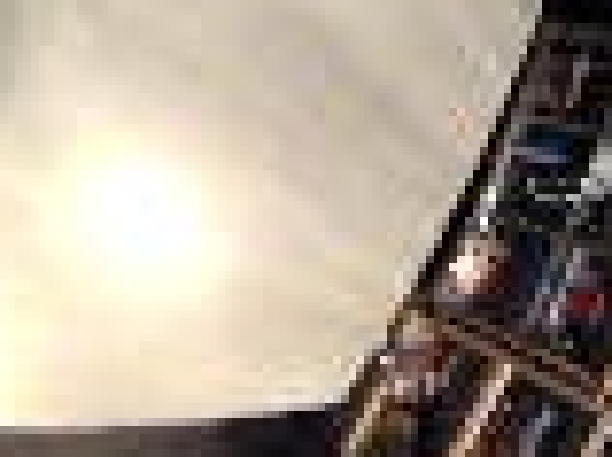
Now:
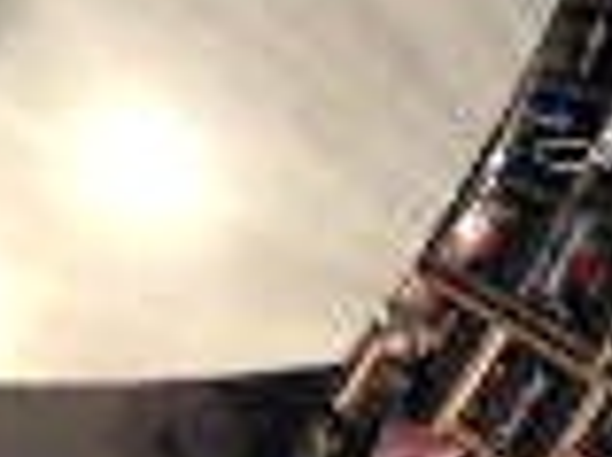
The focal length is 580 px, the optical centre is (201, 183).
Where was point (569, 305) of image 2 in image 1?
[571, 337]
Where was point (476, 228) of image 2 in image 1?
[476, 267]
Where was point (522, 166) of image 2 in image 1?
[516, 203]
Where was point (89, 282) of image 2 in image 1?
[86, 332]
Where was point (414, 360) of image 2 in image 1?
[421, 403]
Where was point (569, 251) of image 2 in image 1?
[567, 284]
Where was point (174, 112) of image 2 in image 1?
[162, 167]
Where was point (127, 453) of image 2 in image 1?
out of view
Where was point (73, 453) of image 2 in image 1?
out of view
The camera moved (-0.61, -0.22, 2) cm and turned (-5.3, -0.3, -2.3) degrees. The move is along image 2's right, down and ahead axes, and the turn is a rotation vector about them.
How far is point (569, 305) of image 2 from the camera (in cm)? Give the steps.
Match in image 1: (571, 337)
Lens distortion: too large to triangulate
Depth ≈ 176.2 cm
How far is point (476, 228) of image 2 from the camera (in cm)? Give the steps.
Match in image 1: (476, 267)
Lens distortion: too large to triangulate
Depth ≈ 191.5 cm
